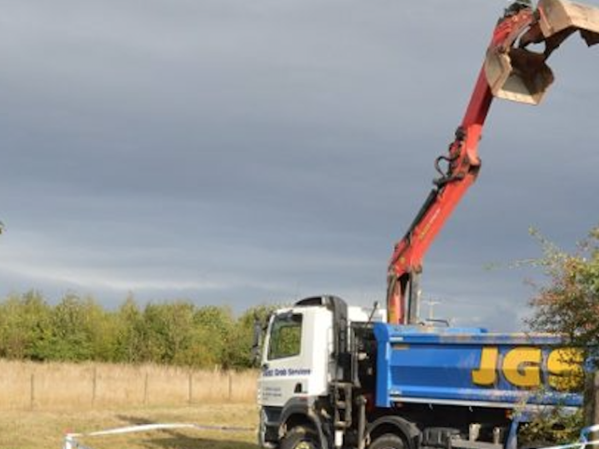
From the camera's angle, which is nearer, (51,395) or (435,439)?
(435,439)

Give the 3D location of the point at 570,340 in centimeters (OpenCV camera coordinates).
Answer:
(230, 98, 952)

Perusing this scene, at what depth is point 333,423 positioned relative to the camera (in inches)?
684

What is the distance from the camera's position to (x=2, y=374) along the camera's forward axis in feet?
138

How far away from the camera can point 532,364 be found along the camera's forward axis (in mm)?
14509

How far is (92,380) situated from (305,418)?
25967 mm

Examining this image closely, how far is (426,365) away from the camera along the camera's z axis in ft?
52.9

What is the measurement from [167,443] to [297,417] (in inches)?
302

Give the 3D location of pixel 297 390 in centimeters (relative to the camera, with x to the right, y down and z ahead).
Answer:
(-4, 264, 1806)

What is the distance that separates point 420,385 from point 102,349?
150ft

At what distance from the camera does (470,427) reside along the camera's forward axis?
15.7 metres

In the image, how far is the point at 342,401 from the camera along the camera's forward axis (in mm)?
17304

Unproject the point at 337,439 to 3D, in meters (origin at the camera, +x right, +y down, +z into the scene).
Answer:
(0.59, 3.29, 17.36)

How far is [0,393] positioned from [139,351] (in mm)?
21694

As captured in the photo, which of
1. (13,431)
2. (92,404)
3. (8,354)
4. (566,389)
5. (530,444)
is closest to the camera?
(566,389)

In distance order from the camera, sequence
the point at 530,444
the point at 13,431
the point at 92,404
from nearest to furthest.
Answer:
the point at 530,444 → the point at 13,431 → the point at 92,404

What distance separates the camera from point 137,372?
157ft

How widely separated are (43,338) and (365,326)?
43.9 m

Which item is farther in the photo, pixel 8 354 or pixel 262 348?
pixel 8 354

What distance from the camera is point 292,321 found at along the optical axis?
18.5m

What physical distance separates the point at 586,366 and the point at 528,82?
776 centimetres

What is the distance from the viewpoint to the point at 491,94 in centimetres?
1676
